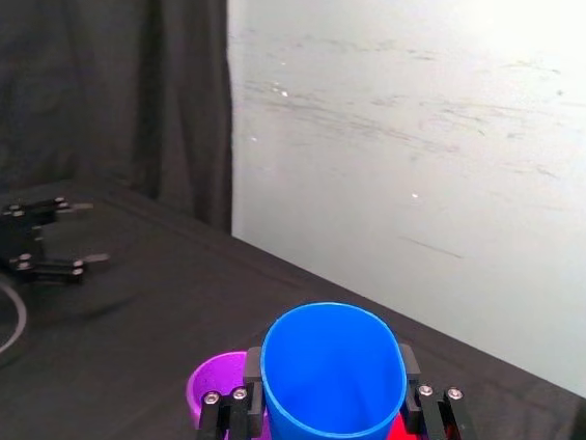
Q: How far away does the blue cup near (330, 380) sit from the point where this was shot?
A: 18.8 centimetres.
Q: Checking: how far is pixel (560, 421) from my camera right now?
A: 35.3 centimetres.
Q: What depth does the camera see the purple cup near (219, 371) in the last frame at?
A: 29.8 centimetres.
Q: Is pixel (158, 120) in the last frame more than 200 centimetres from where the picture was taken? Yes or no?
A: No.
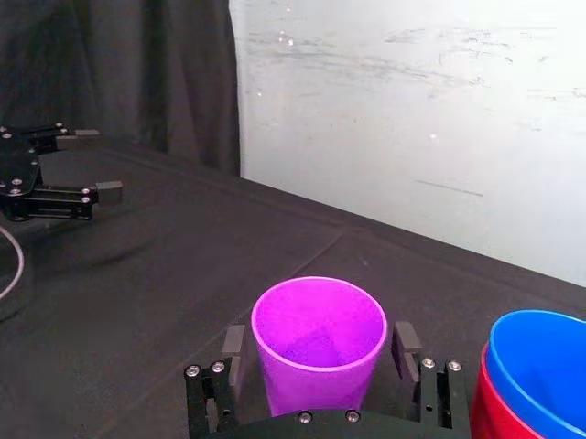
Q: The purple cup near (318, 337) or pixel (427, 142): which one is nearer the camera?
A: The purple cup near (318, 337).
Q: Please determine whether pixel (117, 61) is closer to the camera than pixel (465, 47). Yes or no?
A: No.
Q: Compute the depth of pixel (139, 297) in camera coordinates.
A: 30.2 centimetres.
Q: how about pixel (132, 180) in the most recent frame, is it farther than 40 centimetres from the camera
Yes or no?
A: Yes.
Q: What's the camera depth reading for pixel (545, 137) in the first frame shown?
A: 59.1 centimetres.
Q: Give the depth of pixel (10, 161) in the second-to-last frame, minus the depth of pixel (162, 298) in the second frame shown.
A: 44.6 centimetres.
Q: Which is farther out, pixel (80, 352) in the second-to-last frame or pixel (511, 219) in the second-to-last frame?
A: Pixel (511, 219) in the second-to-last frame.
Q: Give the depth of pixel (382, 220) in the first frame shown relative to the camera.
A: 80.0 centimetres.
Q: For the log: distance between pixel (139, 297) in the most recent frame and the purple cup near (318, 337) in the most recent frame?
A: 17.0 centimetres.
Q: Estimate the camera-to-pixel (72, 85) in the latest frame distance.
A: 66.2 centimetres.
